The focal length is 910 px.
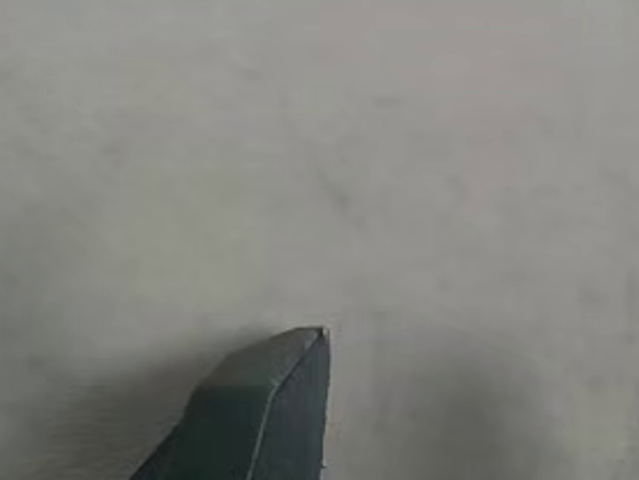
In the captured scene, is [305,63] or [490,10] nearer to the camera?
[305,63]

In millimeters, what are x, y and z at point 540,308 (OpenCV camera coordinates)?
(34, 11, 138)

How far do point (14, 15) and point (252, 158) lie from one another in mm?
34

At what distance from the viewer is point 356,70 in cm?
14.7

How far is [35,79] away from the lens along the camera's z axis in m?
0.114

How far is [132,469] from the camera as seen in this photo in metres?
0.089

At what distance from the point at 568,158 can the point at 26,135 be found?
9.8 cm

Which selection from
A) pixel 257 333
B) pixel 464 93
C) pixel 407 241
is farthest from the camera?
pixel 464 93

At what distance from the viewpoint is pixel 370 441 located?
10.7cm

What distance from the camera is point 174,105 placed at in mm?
123

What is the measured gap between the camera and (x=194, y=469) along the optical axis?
0.078m

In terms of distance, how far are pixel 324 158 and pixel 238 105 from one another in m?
0.014

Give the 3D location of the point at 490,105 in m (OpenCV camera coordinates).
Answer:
(0.031, -0.024, 0.162)

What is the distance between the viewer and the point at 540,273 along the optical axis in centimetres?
14.3

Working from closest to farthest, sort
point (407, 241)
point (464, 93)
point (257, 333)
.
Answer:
point (257, 333) → point (407, 241) → point (464, 93)

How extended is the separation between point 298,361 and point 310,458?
0.011 meters

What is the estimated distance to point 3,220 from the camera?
0.101 metres

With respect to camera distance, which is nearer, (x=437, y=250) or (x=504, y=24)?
(x=437, y=250)

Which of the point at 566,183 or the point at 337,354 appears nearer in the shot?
the point at 337,354

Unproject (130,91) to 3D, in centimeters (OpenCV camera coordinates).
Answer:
(-2.4, -1.9, 12.1)

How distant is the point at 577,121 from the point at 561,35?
2.6 centimetres

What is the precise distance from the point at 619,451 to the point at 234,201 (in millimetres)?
66

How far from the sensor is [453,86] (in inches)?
6.25
